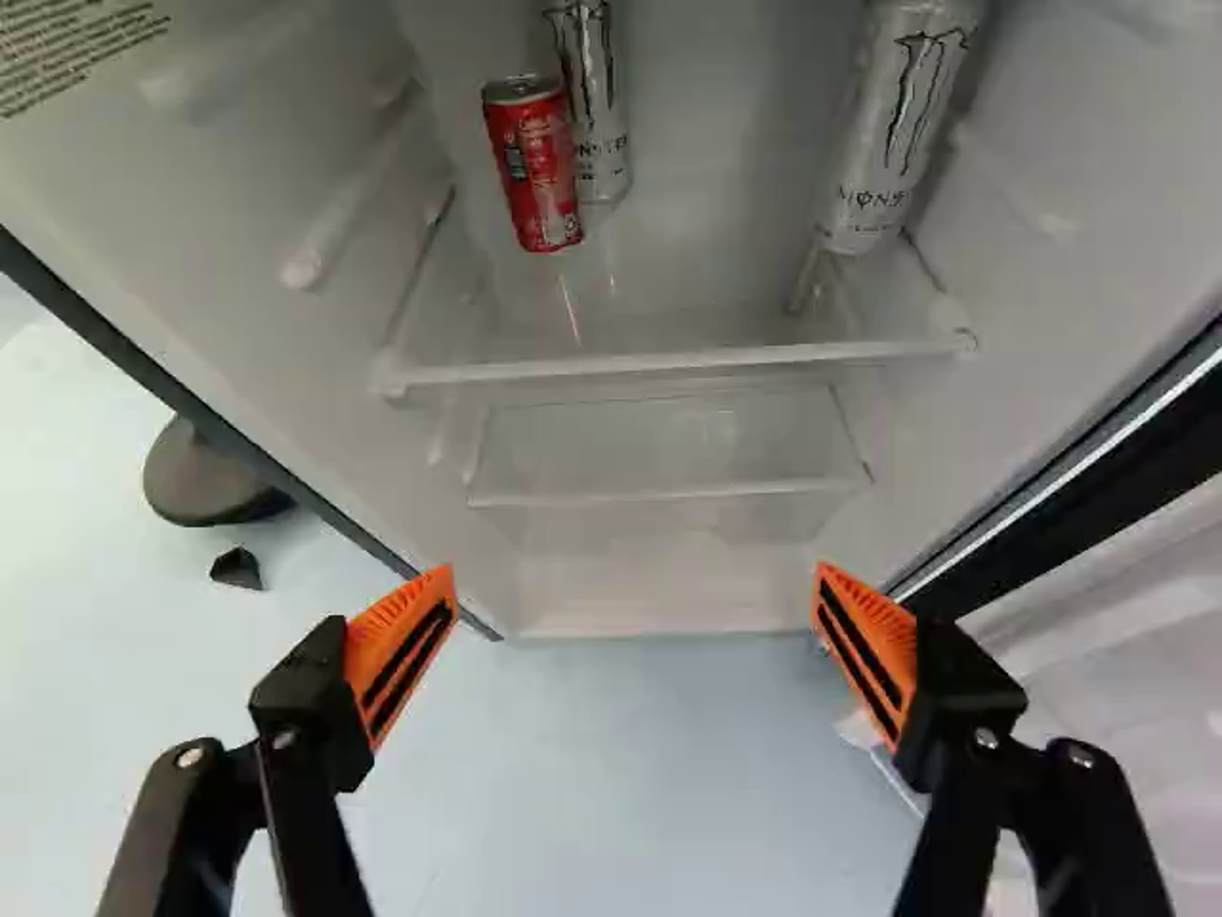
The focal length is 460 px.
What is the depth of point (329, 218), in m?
0.270
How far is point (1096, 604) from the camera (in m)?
0.200
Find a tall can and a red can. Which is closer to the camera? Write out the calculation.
Tall can: at (600, 117), depth ≈ 35.1 cm
Red can: at (533, 165), depth ≈ 31.2 cm
Depths: 31.2 < 35.1
Closer: red can
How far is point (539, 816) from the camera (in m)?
0.490
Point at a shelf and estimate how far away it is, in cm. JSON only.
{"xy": [669, 360], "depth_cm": 29.7}
